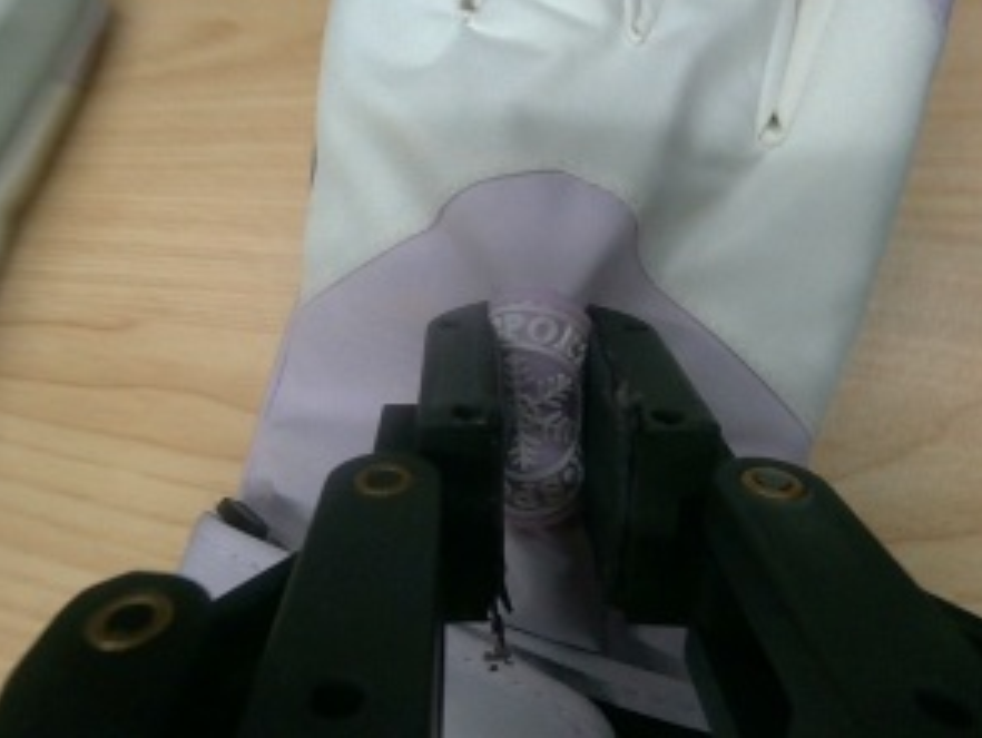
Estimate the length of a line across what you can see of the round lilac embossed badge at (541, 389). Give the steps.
True size ≈ 3.1 cm
Edges: (541, 295), (541, 522)
Size in pixels = 522 - 295 = 227 px
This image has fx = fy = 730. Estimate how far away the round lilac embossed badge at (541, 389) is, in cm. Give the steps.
Depth = focal length · true size / size in pixels = 730 · 3.1 / 227 = 10.0 cm
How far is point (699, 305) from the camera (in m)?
0.115
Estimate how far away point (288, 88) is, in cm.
20.2
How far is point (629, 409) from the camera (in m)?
0.078
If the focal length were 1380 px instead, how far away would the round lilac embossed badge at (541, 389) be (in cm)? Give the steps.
Depth = focal length · true size / size in pixels = 1380 · 3.1 / 227 = 18.8 cm
